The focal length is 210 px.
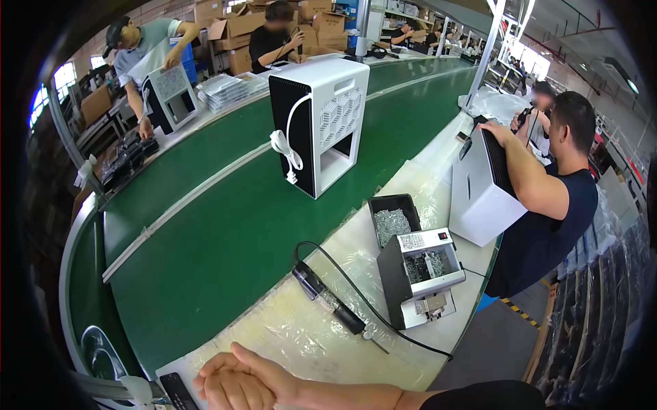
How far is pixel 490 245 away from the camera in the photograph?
1.770 ft

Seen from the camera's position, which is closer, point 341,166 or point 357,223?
point 357,223

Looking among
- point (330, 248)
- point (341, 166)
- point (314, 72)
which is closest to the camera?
point (314, 72)

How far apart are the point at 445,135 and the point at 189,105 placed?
4.398 ft

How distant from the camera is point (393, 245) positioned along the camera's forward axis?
38.3 centimetres

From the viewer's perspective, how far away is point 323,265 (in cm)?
47.3

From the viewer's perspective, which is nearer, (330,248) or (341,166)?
(330,248)

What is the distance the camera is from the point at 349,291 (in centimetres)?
44.3

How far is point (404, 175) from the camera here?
2.221 feet

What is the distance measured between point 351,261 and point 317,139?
0.966 ft

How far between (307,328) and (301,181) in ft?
1.21

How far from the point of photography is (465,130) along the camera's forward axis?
96.8 centimetres

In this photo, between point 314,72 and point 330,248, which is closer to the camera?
point 314,72

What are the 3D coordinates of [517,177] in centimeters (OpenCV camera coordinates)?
(37.9, -5.1, 33.9)

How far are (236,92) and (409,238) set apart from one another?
3.565 ft

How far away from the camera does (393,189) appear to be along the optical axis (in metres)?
0.63

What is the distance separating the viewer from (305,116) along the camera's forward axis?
386 millimetres

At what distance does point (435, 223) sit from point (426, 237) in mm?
203

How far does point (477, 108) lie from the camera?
1.01m

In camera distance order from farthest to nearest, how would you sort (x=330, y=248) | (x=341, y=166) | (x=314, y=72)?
(x=341, y=166)
(x=330, y=248)
(x=314, y=72)

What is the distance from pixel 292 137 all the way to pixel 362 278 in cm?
35.1

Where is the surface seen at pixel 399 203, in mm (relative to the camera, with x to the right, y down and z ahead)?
(157, 7, 576)

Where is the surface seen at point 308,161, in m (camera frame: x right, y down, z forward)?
(-0.084, -0.096, 0.490)
